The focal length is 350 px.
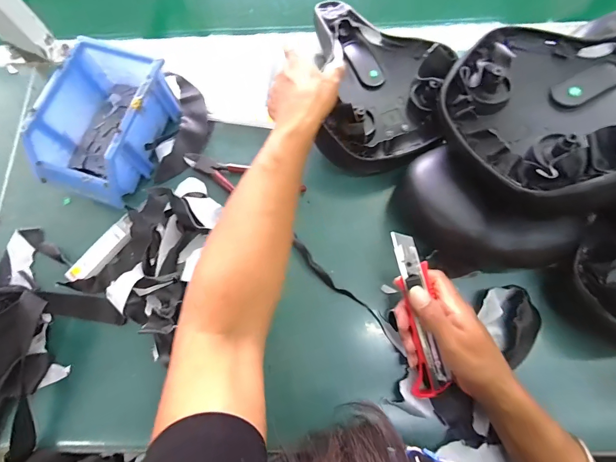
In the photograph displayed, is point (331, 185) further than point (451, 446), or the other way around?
point (331, 185)

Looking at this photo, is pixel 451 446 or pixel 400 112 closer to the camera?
pixel 451 446

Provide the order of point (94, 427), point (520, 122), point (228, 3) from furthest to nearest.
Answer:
1. point (228, 3)
2. point (94, 427)
3. point (520, 122)

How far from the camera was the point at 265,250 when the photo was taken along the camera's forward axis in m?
0.274

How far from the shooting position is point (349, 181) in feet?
1.406

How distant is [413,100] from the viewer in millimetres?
407

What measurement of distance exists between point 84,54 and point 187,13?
70.5 cm

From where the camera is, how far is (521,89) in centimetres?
33.7

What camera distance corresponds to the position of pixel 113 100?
47.3 cm

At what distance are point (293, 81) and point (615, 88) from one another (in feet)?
0.981

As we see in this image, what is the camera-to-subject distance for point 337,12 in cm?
46.0

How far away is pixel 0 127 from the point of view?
0.488m

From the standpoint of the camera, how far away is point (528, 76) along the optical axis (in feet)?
1.102

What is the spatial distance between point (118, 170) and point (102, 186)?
2.7 cm

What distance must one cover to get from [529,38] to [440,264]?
0.791ft

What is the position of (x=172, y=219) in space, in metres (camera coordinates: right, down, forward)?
(-0.162, -0.014, 0.410)

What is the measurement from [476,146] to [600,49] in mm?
149

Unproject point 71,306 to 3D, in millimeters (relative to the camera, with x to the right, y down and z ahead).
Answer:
(-274, 87, 397)

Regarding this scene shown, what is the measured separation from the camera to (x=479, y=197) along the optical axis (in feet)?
1.185

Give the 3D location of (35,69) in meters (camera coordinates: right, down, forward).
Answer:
(-0.412, -0.244, 0.518)

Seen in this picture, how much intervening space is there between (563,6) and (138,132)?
146.7 cm

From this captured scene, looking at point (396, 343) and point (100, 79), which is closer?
point (396, 343)

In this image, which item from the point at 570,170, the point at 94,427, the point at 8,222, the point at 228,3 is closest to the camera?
the point at 570,170
